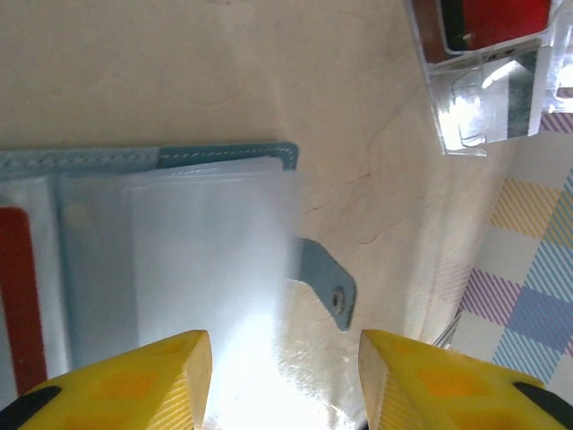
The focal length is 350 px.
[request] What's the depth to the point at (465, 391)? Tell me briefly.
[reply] Looks like 67 mm.
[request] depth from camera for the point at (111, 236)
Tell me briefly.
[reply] Estimated at 85 mm.
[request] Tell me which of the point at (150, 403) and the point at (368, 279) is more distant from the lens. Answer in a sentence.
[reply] That would be the point at (368, 279).
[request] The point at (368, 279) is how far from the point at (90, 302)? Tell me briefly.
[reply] Looks like 197 mm.
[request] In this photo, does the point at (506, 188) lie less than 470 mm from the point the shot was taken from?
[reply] Nope.
